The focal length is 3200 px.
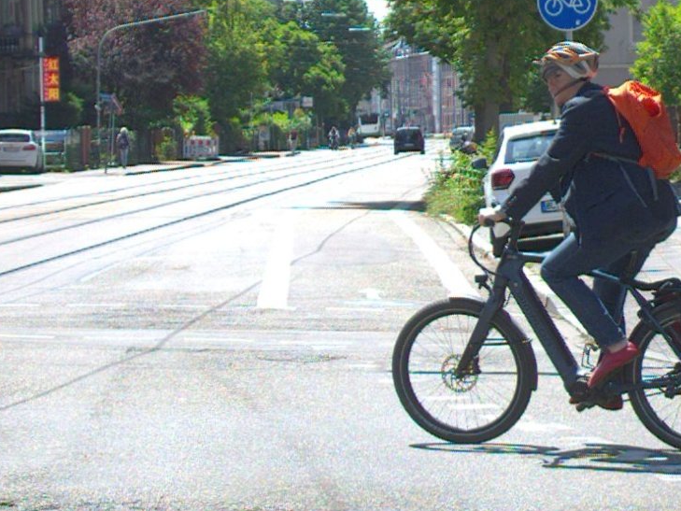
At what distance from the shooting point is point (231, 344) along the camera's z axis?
22.0 m

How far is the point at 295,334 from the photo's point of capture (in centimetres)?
2294

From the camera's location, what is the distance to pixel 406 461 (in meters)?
14.3

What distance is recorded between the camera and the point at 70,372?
1939 centimetres

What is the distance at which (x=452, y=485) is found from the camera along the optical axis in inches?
530

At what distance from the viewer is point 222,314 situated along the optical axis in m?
25.4

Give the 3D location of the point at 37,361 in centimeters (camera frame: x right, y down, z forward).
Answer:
(-188, 66, 1998)

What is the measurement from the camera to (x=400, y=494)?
1293 centimetres

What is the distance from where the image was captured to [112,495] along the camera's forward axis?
12.9 metres

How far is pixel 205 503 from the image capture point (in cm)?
1263

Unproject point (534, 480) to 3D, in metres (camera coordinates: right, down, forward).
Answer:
(0.83, 0.95, 13.66)

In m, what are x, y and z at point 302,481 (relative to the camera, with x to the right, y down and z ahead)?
(-0.16, 0.93, 13.34)
